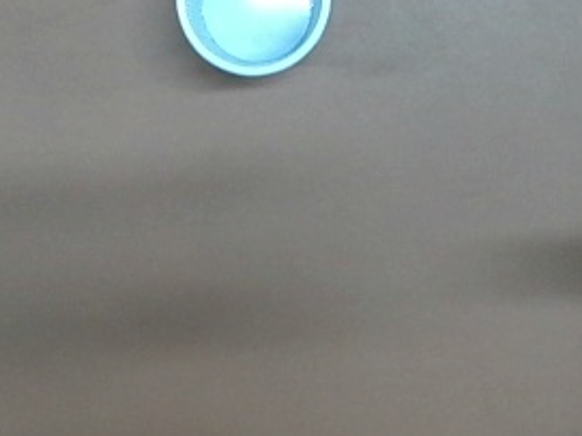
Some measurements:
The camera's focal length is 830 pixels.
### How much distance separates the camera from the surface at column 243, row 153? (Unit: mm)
Close to 599 millimeters.

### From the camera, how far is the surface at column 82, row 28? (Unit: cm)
About 58.5 centimeters.

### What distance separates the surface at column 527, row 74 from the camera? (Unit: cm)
Maybe 58.6 centimeters.

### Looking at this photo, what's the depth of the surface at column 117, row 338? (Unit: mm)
Roughly 626 millimeters.

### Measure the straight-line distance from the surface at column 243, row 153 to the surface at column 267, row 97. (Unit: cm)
Around 4.3 centimeters, point to point.

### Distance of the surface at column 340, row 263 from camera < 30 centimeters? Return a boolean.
False

